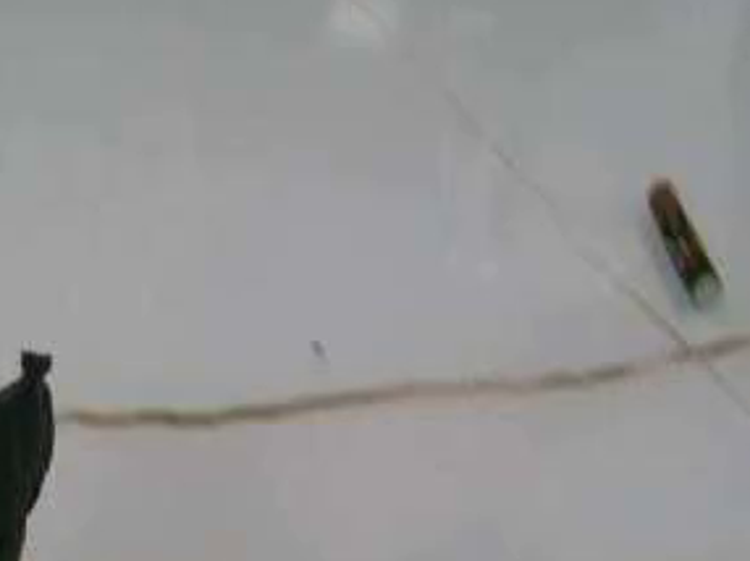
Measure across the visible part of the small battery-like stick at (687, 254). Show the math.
Actual size ≈ 4.5 cm
Edges: (652, 184), (709, 297)
Size in the image = √((709 - 652)² + (297 - 184)²) = 127 px
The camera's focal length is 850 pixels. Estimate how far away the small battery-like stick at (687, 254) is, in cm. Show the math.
Distance from the camera = focal length · actual size / size in the image = 850 · 4.5 / 127 = 30.1 cm
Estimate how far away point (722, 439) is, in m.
0.26
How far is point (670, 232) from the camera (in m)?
0.31
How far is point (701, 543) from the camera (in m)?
0.24
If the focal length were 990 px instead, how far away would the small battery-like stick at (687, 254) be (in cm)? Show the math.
Distance from the camera = focal length · actual size / size in the image = 990 · 4.5 / 127 = 35.1 cm
